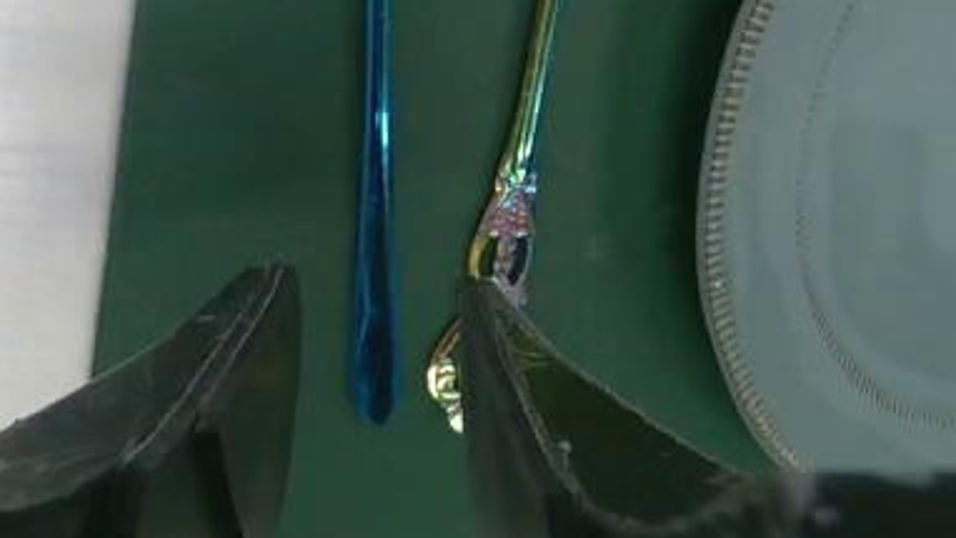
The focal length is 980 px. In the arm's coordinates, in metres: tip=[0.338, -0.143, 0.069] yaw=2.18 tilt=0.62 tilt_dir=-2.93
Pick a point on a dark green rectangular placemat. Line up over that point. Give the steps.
Dark green rectangular placemat: pixel (236, 171)
Spot straight below the gripper: (314, 177)
Error right in the image ~ -0.015 m
Error up in the image ~ 0.002 m
Image right, in the arm's axes = (cos(yaw), sin(yaw)) = (cos(2.18), sin(2.18)) = (-0.572, 0.820)
Image up, in the arm's axes = (-sin(yaw), cos(yaw)) = (-0.820, -0.572)
Move = error right * image right + error up * image up = -0.015 * (-0.572, 0.820) + 0.002 * (-0.820, -0.572) = (0.007, -0.013) m
Target = tip + move = (0.338, -0.143) + (0.007, -0.013) = (0.345, -0.156) m
Length of the move = sqrt(0.007**2 + (-0.013)**2) = 0.015 m
Lined up already (within 0.02 m)? 0.015 < 0.02, so yes
